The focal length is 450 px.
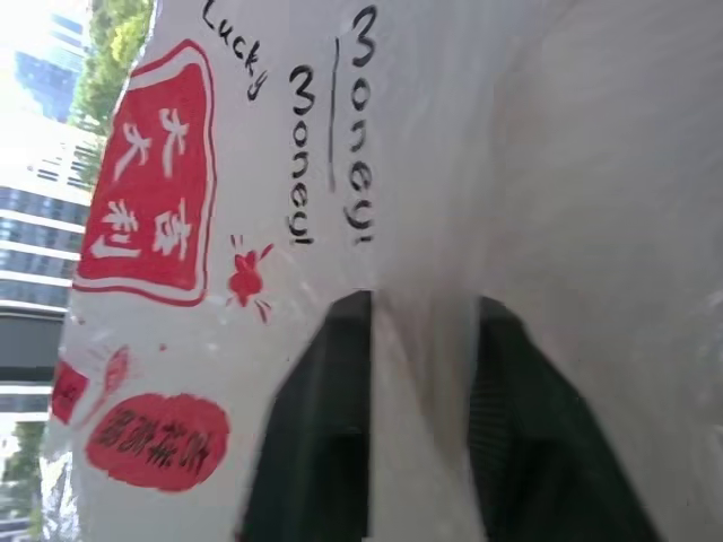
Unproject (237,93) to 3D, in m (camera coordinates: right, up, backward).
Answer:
(-0.046, 0.067, -0.166)

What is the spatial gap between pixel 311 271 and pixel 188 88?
10.8 centimetres

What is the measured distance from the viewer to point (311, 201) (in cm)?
13.3

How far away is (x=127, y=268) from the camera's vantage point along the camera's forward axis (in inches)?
7.90

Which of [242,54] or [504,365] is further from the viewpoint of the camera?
[242,54]

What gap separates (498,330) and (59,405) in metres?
0.215

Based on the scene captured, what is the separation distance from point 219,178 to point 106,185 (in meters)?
0.071

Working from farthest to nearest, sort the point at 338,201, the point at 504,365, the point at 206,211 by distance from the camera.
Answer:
the point at 206,211 → the point at 338,201 → the point at 504,365

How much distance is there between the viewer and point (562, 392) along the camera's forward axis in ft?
0.234

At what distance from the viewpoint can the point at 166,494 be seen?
0.166 metres

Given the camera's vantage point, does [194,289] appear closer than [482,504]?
No

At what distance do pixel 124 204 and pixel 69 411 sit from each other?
9.9cm

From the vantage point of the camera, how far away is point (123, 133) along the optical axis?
0.666 feet

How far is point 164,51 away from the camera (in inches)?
7.47

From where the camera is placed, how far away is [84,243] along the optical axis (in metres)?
0.212

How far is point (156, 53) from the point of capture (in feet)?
0.629

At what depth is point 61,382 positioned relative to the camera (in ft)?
0.689

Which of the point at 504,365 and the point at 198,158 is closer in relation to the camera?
the point at 504,365

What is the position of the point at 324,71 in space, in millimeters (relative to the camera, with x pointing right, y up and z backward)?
(-10, 57, -125)

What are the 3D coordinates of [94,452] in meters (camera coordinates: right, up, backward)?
(-0.115, -0.078, -0.190)

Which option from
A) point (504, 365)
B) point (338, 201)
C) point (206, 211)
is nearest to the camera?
point (504, 365)

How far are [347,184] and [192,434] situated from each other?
11.4 cm

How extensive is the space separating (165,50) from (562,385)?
0.661ft
